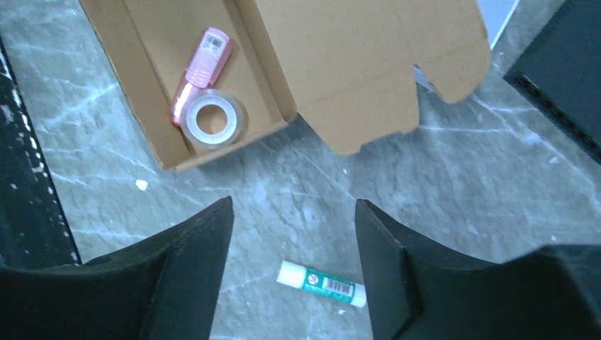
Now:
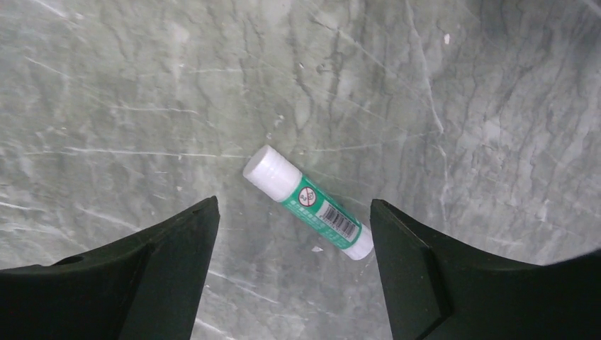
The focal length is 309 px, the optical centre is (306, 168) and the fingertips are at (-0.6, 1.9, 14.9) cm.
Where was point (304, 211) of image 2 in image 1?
[315, 287]
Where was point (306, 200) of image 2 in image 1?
[313, 281]
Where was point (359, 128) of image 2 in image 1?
[326, 230]
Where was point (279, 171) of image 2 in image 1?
[293, 271]
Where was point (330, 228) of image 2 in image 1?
[334, 292]
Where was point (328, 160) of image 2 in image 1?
[319, 254]
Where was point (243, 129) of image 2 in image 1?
[268, 257]
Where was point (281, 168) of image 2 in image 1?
[294, 269]
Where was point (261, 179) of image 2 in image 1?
[285, 279]
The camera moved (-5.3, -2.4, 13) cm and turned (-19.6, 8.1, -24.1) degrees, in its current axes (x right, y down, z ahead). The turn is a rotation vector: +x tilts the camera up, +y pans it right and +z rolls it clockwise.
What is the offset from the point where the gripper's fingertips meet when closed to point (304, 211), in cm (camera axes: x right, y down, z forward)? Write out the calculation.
Same point in image 1: (315, 287)
Lens distortion: small
With the camera's turn undone = (315, 287) rotated by (19.6, -8.1, 24.1) degrees = (247, 164)
Disparity in x = 247 - 304 = -57 px
Pixels from centre = 247 - 306 = -59 px
Depth = (focal length * move right - pixels from centre * move ahead) / disparity = (309 * (-5.3) - (-59) * 13) / (-57) = (-1637.7 - (-767)) / (-57) = -870.7 / (-57) = 15.3 cm
Right of the camera = (x - centre x) * depth / focal length = (304 - 306) * 15.3 / 309 = -0.1 cm
Down from the camera = (y - centre y) * depth / focal length = (211 - 168) * 15.3 / 309 = 2.1 cm
Offset = (right, down, depth) - fingertips = (-0.1, 2.1, 15.3) - (-0.6, 1.9, 14.9) = (0.5, 0.2, 0.4) cm
Between the fingers? yes
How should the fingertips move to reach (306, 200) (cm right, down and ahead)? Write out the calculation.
Same point in image 1: (313, 281)
Lens distortion: small
With the camera's turn undone = (313, 281) rotated by (19.6, -8.1, 24.1) degrees = (247, 159)
Disparity in x = 247 - 306 = -59 px
Pixels from centre = 247 - 306 = -59 px
Depth = (focal length * move right - pixels from centre * move ahead) / disparity = (309 * (-5.3) - (-59) * 13) / (-59) = (-1637.7 - (-767)) / (-59) = -870.7 / (-59) = 14.8 cm
Right of the camera = (x - centre x) * depth / focal length = (306 - 306) * 14.8 / 309 = 0.0 cm
Down from the camera = (y - centre y) * depth / focal length = (200 - 168) * 14.8 / 309 = 1.5 cm
Offset = (right, down, depth) - fingertips = (0.0, 1.5, 14.8) - (-0.6, 1.9, 14.9) = (0.6, -0.4, -0.1) cm
Between the fingers? yes
